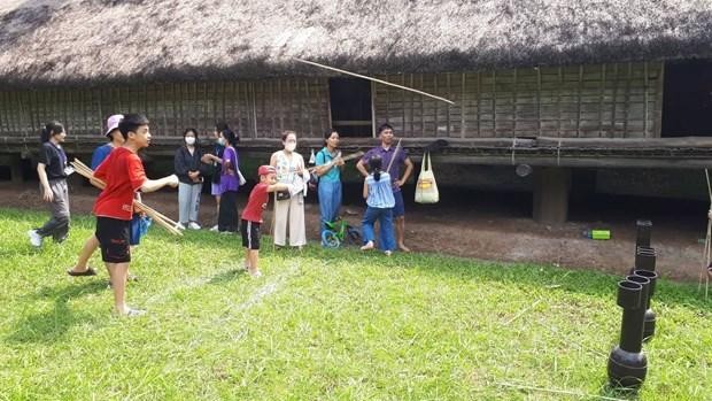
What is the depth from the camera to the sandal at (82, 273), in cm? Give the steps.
Edge pixels: (67, 274), (95, 271)
Actual size parallel to the image plane ≈ 30.6 cm
Size in the image = √((95 - 67)² + (274 - 271)²) = 28 px
Focal length ≈ 550 px
Depth = focal length × actual size / size in the image = 550 × 30.6 / 28 = 601.1 cm
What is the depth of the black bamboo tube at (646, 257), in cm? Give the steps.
Edge pixels: (645, 246), (645, 270)
Actual size parallel to the image plane ≈ 20.5 cm
Size in the image = 270 - 246 = 24 px
Depth = focal length × actual size / size in the image = 550 × 20.5 / 24 = 469.8 cm
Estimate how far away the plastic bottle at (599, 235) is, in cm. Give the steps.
Edge pixels: (583, 234), (611, 234)
Actual size parallel to the image plane ≈ 38.8 cm
Size in the image = 611 - 583 = 28 px
Depth = focal length × actual size / size in the image = 550 × 38.8 / 28 = 762.1 cm
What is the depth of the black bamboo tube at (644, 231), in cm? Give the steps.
Edge pixels: (644, 219), (643, 247)
Actual size parallel to the image plane ≈ 26.2 cm
Size in the image = √((644 - 643)² + (247 - 219)²) = 28 px
Depth = focal length × actual size / size in the image = 550 × 26.2 / 28 = 514.6 cm
